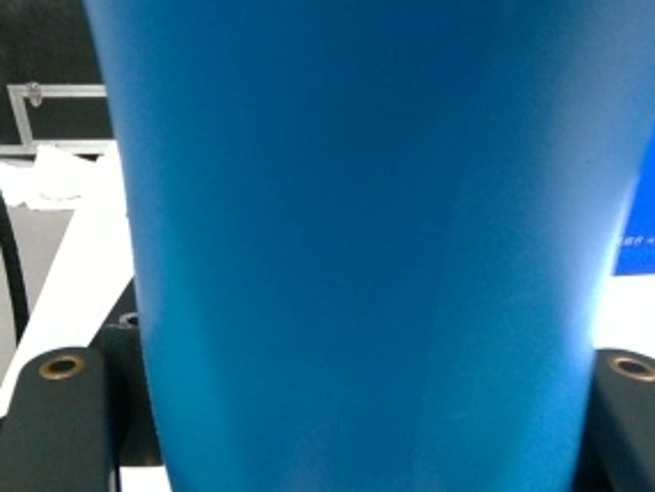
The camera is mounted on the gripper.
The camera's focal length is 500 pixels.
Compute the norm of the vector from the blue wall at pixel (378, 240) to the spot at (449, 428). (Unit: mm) 24 mm
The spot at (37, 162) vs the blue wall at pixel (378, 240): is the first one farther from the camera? yes
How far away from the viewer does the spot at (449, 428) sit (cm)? 5.3 cm
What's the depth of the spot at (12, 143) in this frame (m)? 1.691 m
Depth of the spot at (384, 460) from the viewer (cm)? 5.4 cm
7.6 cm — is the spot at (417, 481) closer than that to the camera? yes
